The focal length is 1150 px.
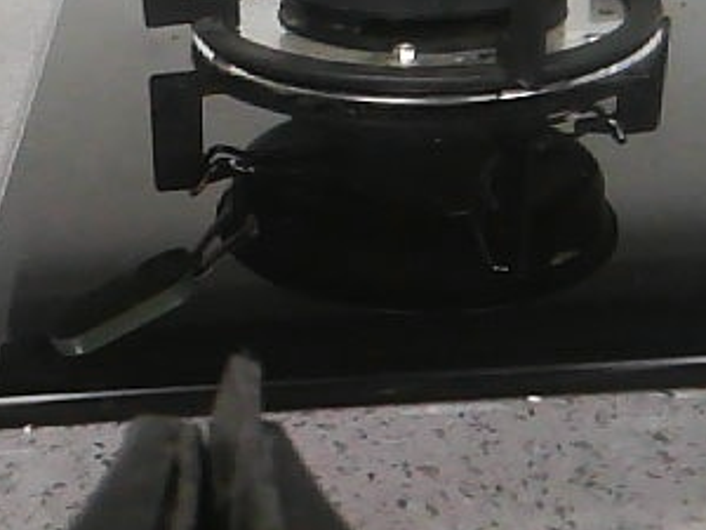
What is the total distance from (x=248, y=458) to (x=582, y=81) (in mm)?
313

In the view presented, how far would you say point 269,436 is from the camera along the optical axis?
11.2 cm

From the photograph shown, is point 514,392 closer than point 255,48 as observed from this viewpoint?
Yes

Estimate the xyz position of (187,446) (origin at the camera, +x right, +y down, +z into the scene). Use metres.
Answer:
(-0.016, 0.018, 0.114)

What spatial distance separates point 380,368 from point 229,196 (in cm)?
9.7

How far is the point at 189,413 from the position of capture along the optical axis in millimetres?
240

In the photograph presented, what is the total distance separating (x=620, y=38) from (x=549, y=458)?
0.228 meters

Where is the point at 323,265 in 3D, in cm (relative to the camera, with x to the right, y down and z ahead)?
(-0.7, 0.0, 29.4)

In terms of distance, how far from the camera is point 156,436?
11.4 cm

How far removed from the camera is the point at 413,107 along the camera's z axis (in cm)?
38.5

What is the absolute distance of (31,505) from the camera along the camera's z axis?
217mm

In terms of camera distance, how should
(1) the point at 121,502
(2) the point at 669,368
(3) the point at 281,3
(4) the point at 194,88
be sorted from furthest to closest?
(3) the point at 281,3
(4) the point at 194,88
(2) the point at 669,368
(1) the point at 121,502

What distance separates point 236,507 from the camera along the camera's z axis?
0.339 feet

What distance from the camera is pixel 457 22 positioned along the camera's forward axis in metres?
0.405

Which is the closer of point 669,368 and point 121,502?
point 121,502

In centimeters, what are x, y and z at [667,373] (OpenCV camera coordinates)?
(6.6, 2.3, 25.8)

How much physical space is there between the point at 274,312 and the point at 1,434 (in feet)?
0.234

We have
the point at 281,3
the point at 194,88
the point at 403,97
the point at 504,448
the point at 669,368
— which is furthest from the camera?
the point at 281,3

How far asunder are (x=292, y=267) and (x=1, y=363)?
7.8cm

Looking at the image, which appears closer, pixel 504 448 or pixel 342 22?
pixel 504 448

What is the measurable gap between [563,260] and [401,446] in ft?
0.275

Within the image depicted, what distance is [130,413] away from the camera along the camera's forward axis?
0.794 feet

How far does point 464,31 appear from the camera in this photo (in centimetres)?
40.8
